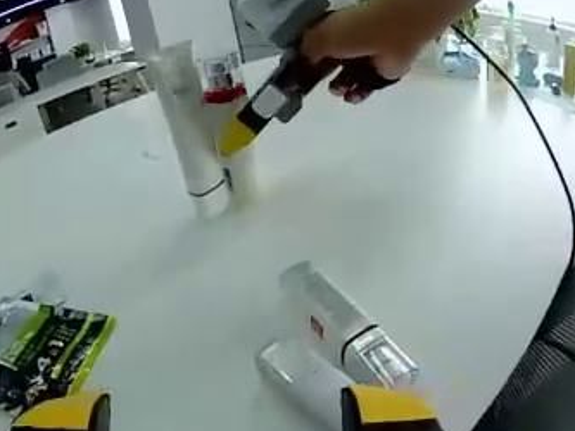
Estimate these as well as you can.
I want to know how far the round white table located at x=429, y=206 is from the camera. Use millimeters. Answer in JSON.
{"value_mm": 363}
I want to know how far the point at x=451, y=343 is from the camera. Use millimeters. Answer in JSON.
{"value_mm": 223}
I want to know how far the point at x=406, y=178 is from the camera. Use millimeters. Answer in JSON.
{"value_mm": 415}
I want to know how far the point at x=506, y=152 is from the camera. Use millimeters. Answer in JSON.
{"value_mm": 451}
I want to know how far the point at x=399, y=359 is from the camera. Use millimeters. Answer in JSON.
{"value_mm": 196}
